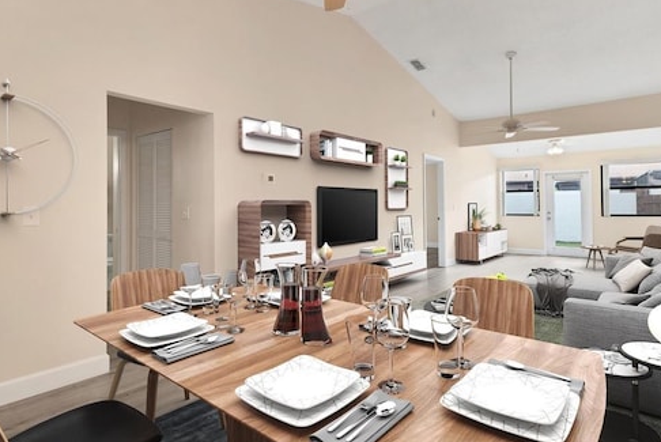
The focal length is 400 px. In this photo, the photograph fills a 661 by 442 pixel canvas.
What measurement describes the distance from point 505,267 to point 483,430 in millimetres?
7724

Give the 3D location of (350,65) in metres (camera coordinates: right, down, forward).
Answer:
(0.27, -2.06, 5.22)

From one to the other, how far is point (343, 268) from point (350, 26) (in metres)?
3.97

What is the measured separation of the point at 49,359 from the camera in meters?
2.80

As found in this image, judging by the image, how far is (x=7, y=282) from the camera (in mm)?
2633

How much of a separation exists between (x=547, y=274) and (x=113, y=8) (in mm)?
4809

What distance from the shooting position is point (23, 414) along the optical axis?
8.16 feet

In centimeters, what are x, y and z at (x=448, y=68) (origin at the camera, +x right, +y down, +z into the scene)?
(184, -237, 605)

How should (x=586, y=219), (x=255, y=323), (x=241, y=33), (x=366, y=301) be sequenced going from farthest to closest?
(x=586, y=219), (x=241, y=33), (x=255, y=323), (x=366, y=301)

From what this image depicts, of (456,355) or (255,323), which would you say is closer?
(456,355)

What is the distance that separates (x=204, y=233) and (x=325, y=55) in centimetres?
267

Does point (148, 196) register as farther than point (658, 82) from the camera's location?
No

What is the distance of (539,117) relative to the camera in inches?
282

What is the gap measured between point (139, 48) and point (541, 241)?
9.20 m

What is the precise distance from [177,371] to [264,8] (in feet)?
13.0

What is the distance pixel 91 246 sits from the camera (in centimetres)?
300

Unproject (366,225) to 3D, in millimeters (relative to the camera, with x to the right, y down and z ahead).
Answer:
(515, 55, 5582)

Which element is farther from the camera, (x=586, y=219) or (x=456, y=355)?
(x=586, y=219)

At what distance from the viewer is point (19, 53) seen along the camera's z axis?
2630 millimetres

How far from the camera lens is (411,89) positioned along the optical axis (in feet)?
21.2

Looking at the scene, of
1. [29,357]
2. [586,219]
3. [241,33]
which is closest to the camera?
[29,357]

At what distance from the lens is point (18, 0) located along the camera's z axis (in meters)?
2.62

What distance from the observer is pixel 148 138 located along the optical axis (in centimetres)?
447
